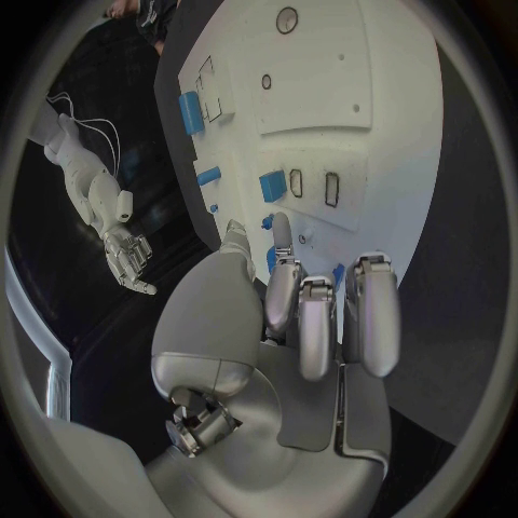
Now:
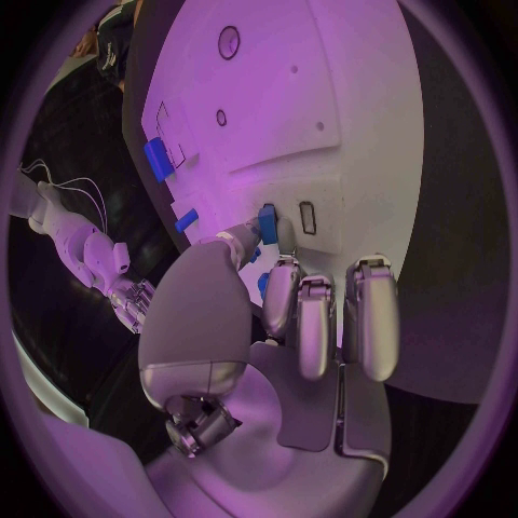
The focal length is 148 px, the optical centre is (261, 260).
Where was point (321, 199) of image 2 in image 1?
[347, 173]
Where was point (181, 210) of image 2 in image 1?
[203, 167]
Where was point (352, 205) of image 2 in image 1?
[374, 185]
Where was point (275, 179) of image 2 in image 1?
[307, 147]
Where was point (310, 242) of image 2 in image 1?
[329, 214]
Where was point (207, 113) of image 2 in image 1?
[253, 75]
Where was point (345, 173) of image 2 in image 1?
[372, 154]
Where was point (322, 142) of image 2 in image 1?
[355, 122]
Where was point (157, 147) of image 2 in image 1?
[191, 100]
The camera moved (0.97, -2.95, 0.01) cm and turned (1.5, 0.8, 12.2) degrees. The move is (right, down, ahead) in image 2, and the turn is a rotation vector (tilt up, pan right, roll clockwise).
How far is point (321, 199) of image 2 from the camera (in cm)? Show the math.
In image 1: (347, 173)
Lens distortion: too large to triangulate
Depth by eye ≈ 10.0 cm
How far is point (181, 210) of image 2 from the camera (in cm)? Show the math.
In image 1: (203, 167)
Lens distortion: too large to triangulate
Depth by eye ≈ 24.7 cm
